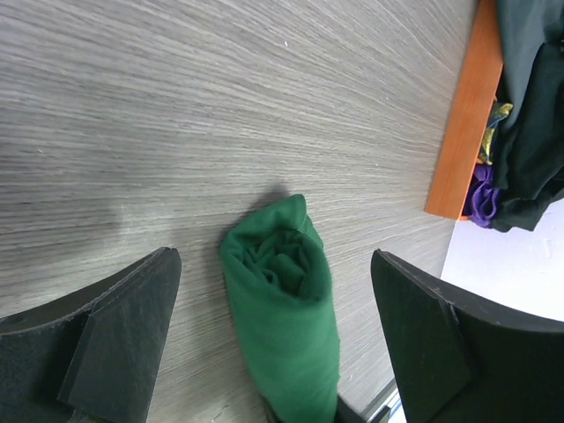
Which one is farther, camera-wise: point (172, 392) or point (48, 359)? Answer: point (172, 392)
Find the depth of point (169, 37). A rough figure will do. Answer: 15 cm
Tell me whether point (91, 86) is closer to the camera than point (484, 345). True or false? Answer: false
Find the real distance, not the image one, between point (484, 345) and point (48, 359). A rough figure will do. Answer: 9 cm
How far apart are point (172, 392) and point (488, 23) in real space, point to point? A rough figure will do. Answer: 55 cm
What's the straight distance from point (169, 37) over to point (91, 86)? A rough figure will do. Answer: 4 cm
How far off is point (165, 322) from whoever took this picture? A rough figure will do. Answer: 13 cm
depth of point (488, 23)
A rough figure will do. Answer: 45 cm
